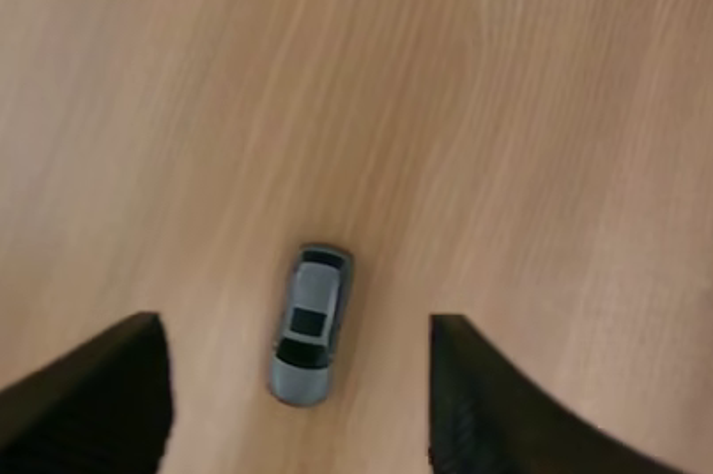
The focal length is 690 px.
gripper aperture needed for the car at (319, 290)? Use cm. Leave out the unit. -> 2.3
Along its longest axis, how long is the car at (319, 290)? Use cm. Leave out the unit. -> 6.7
